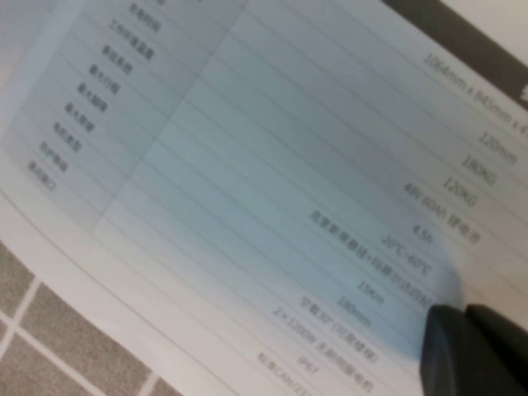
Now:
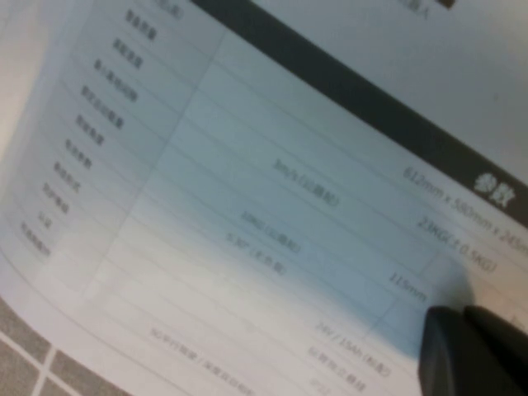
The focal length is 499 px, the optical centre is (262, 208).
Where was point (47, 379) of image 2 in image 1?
[15, 335]
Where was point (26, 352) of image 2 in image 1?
out of view
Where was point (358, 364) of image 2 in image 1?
[363, 302]
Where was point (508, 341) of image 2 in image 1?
on the gripper
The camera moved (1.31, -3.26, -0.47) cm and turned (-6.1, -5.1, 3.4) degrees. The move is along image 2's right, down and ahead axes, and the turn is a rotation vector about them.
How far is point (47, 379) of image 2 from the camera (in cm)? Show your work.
Match in image 1: (15, 335)
Lens distortion: small
With the camera's turn undone = (15, 335) rotated by (6.1, 5.1, -3.4) degrees = (79, 288)
Shift in y = 288 - 379 = -91 px
Pixels from centre = 288 - 208 = 80 px
Depth = (focal length * move down - pixels from centre * move ahead) / shift = (499 * (-3.26) - 80 * (-0.47)) / (-91) = (-1626.74 - (-37.6)) / (-91) = -1589.14 / (-91) = 17.5 cm
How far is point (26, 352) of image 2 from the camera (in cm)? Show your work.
Match in image 1: out of view, so can't triangulate
Depth ≈ 18.4 cm
